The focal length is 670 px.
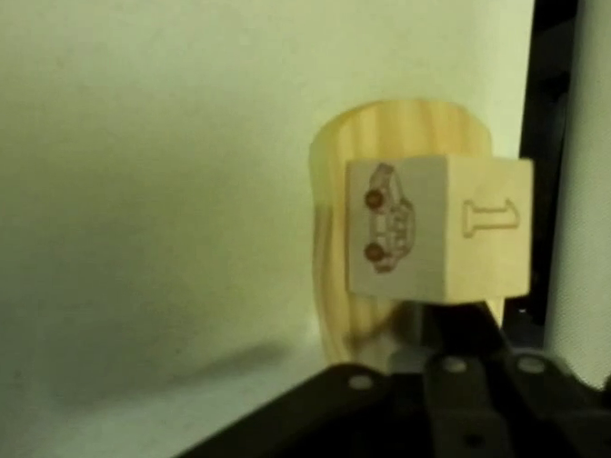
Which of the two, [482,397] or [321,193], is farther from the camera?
[321,193]

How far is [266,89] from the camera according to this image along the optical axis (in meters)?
0.154

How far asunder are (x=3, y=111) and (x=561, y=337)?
0.754 feet

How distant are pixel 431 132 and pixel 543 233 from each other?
122mm

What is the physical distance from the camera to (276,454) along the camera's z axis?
0.098 meters

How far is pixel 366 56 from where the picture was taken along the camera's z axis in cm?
17.2

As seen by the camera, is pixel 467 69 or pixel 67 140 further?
pixel 467 69

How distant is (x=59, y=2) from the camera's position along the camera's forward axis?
0.125 metres

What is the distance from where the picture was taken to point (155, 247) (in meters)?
0.139

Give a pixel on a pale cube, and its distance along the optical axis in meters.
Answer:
(416, 229), 0.144 meters

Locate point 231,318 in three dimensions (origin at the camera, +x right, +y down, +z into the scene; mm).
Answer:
(-17, 20, 151)

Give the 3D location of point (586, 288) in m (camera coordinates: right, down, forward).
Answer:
(0.115, 0.024, 0.268)

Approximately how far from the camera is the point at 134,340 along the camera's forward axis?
0.137 m

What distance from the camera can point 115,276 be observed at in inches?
5.26

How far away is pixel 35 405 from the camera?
12.5 cm

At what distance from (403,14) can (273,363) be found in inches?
3.84

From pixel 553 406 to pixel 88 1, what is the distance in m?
0.110

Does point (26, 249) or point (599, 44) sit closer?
point (26, 249)
